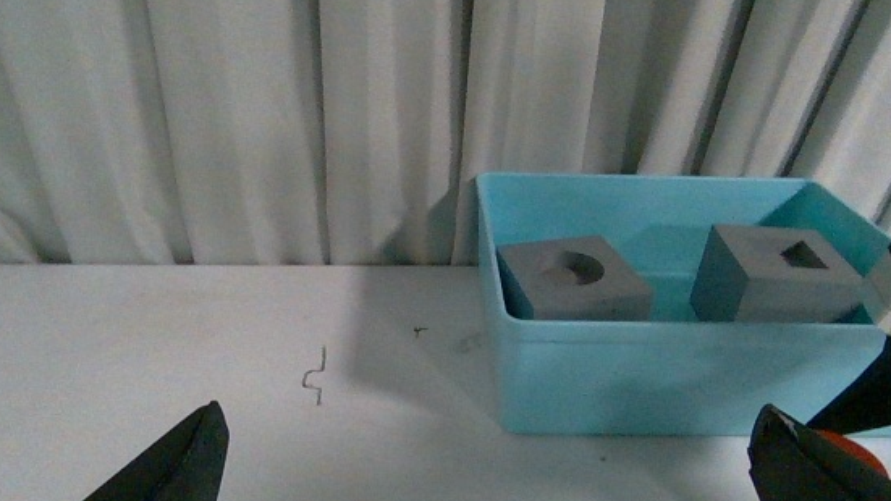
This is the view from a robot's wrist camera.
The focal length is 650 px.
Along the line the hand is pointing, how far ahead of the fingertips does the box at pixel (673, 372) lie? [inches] 9.7 inches
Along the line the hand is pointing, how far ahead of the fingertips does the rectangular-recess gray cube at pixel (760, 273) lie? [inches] 13.0 inches
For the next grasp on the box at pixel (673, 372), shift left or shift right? Right
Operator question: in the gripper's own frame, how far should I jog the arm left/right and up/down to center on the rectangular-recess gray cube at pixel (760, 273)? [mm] 243 millimetres to the right, then 164 millimetres down
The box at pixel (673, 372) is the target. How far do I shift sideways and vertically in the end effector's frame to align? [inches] 6.1 inches to the right, then 7.5 inches down
